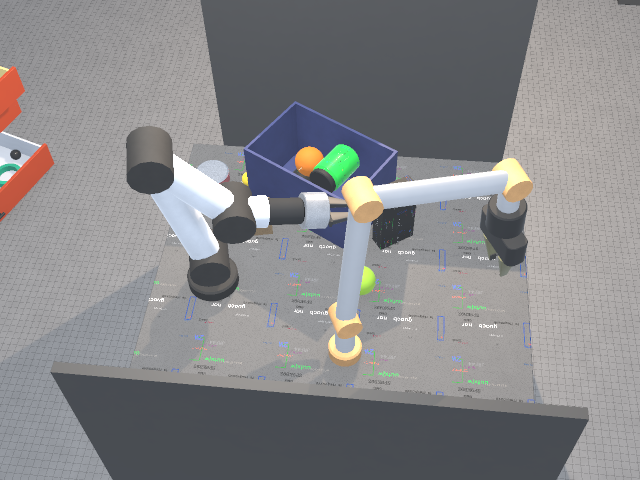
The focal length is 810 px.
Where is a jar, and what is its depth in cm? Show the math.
Position in the image: (335, 168)
Edge pixels: (318, 185), (353, 150)
Span in the image = sqrt((353 - 318)^2 + (185 - 150)^2) = 49 px
Real span: about 12.1 cm
Depth = focal length * real span / span in the image = 810 * 12.1 / 49 = 200.0 cm
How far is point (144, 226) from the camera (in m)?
2.868
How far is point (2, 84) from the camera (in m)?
2.659
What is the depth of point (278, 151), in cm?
202.4
